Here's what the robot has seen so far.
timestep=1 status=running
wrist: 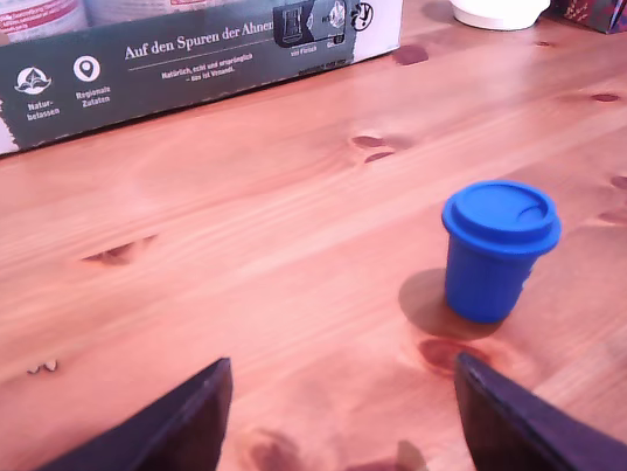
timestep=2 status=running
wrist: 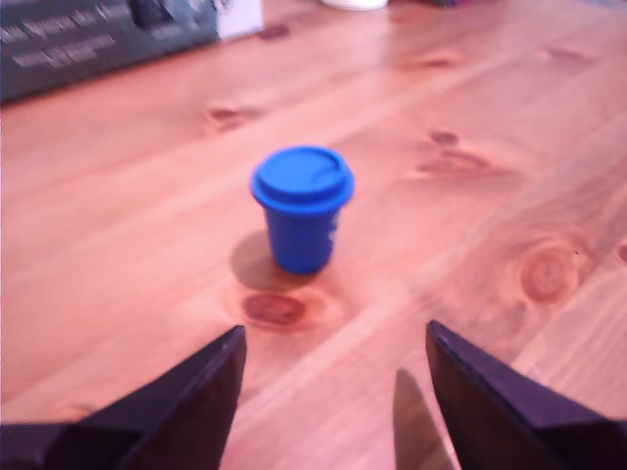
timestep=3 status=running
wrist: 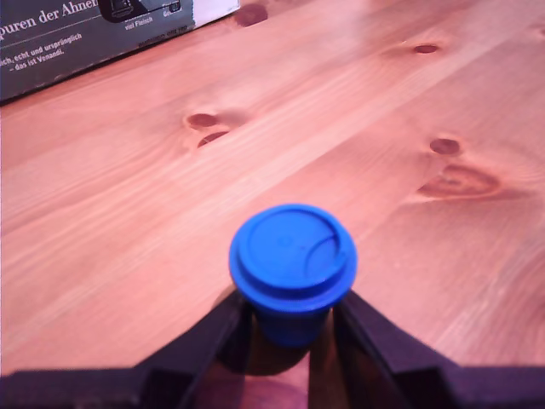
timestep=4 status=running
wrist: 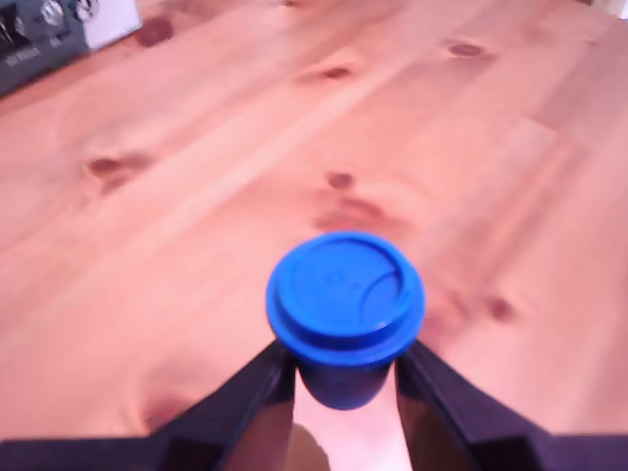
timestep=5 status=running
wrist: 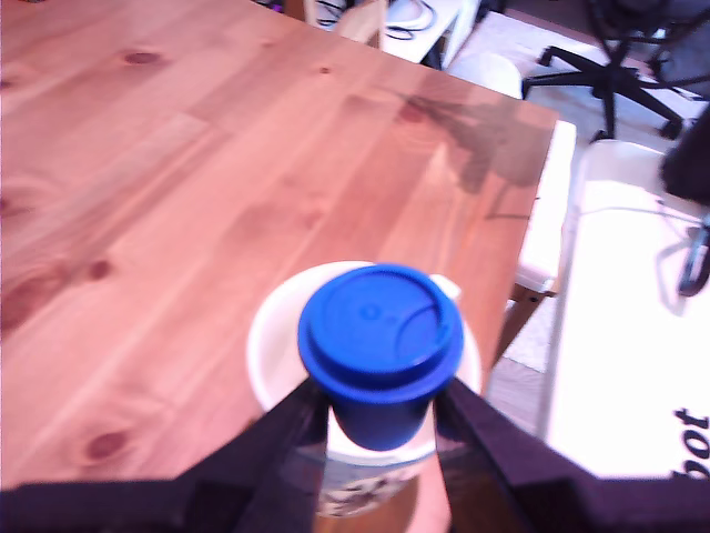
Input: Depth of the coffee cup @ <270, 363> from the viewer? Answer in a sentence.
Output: It's 0.177 m away.
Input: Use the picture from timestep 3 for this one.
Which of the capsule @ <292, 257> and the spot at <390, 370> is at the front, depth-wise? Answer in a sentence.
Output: The spot at <390, 370> sits closer.
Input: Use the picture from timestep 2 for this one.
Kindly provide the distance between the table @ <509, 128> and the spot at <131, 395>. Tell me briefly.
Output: Somewhere around 0.243 m.
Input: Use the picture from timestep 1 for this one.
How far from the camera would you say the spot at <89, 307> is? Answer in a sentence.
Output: The camera is 0.186 m from the spot at <89, 307>.
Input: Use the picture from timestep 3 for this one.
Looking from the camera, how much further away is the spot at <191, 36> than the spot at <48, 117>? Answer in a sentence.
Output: The spot at <191, 36> sits 0.063 m further back.
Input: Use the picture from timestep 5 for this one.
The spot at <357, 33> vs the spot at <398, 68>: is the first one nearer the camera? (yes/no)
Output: no
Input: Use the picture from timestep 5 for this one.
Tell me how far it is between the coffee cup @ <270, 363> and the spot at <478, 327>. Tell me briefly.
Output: Just about 0.160 m.
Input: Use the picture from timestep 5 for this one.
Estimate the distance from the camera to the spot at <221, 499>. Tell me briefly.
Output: 0.065 m or so.
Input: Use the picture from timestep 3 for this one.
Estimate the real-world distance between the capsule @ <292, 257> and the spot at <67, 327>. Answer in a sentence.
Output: The distance is about 0.087 m.
